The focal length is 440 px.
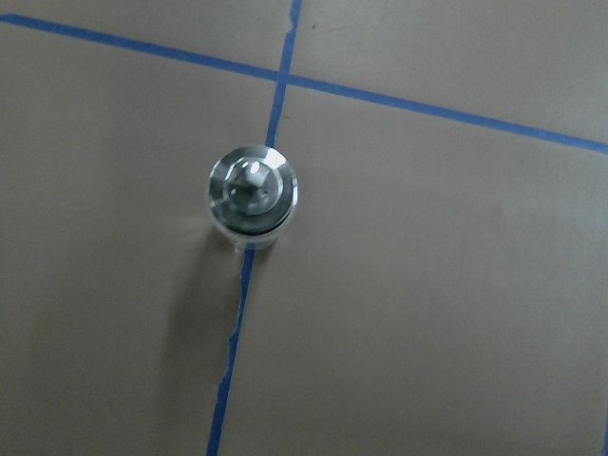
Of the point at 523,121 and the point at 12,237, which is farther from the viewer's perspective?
the point at 523,121

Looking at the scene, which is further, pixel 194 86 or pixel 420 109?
pixel 420 109

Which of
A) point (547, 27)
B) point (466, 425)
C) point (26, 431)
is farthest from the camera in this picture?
point (547, 27)

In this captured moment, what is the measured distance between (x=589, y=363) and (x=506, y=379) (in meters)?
0.096

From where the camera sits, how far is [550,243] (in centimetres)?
46.1

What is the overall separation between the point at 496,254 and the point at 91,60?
437 millimetres

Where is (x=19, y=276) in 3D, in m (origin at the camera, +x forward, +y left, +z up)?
(0.388, 0.253, -0.045)

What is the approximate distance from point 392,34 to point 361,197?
0.171m

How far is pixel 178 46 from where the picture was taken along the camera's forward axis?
1.373ft

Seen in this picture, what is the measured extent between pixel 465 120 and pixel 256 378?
0.332 meters

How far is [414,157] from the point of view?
1.460ft

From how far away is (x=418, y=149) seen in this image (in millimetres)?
446

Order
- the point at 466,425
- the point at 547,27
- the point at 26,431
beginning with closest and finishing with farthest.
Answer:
1. the point at 26,431
2. the point at 466,425
3. the point at 547,27

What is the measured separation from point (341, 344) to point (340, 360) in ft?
0.050

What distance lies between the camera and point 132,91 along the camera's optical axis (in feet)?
1.346

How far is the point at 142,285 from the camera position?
402 mm

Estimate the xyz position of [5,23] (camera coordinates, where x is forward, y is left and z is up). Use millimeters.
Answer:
(398, 274, 186)

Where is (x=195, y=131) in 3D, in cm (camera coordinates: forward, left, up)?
(41.6, 10.4, 9.0)

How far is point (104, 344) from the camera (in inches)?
15.55

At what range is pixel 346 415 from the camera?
421 millimetres

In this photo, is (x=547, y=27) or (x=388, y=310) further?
(x=547, y=27)

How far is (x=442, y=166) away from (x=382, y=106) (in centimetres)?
8.6

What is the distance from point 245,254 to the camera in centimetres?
41.6
